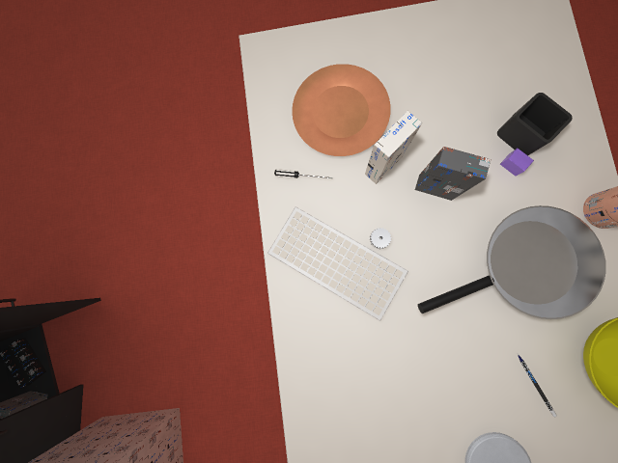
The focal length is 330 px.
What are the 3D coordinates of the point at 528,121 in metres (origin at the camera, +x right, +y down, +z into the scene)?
(0.521, -0.262, 0.773)

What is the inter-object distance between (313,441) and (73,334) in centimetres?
133.2

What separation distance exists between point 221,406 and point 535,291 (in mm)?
1271

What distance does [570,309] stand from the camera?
2.240ft

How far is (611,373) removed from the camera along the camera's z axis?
0.688 metres

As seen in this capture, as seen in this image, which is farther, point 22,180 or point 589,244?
point 22,180

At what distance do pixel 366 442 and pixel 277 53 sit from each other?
954 millimetres

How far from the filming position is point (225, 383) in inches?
55.63

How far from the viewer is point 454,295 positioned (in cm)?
67.7

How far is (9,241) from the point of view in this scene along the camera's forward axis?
1.574 meters

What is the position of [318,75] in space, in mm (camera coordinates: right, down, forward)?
(23, -390, 815)

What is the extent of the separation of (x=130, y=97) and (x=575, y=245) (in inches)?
73.63

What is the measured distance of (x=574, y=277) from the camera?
719 mm

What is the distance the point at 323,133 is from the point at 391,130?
23.5 cm

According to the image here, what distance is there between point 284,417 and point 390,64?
881 mm

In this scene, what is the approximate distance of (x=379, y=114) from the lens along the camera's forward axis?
0.793m

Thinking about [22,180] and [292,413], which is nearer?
[292,413]

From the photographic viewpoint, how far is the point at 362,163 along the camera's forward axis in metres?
0.792

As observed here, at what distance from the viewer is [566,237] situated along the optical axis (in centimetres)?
73.1

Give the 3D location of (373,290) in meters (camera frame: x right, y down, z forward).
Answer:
(0.145, 0.134, 0.737)

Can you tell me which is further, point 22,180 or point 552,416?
point 22,180
